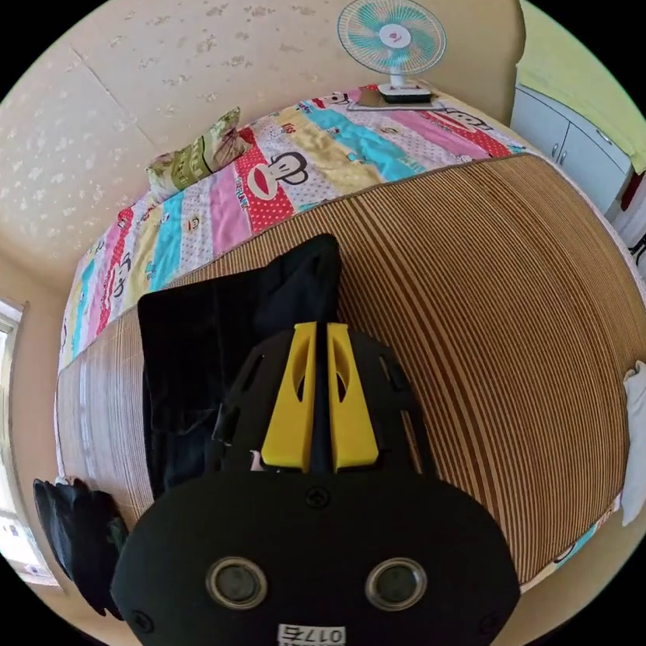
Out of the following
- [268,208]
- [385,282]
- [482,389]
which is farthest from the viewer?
[268,208]

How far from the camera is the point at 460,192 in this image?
393 mm

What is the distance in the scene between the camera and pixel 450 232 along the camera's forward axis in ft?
1.198

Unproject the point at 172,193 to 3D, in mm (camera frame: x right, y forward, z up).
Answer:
(-672, 744, 596)

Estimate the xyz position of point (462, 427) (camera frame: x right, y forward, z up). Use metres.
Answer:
(0.200, 0.254, -0.146)

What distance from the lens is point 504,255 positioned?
32.0cm

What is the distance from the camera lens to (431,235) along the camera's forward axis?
37.3cm

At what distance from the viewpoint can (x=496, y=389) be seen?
10.11 inches

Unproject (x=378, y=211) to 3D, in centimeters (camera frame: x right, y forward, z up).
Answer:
(11.9, 42.4, 23.6)

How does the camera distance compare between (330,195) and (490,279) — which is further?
(330,195)

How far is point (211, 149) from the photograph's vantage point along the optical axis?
67.9 cm

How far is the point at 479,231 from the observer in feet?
1.150

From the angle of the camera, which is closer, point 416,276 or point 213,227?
point 416,276

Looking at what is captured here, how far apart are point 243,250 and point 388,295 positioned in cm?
34.6

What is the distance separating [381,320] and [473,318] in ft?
0.504

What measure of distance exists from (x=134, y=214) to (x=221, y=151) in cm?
62.0

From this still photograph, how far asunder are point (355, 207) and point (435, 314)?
0.288 meters

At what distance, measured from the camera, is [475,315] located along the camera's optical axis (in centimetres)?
30.4

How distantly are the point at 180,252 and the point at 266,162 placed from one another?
422 mm

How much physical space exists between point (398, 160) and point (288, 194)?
12.40 inches

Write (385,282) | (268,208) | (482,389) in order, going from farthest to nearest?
1. (268,208)
2. (385,282)
3. (482,389)

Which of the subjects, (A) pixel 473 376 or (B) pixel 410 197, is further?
(B) pixel 410 197

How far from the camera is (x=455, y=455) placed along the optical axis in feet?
0.792
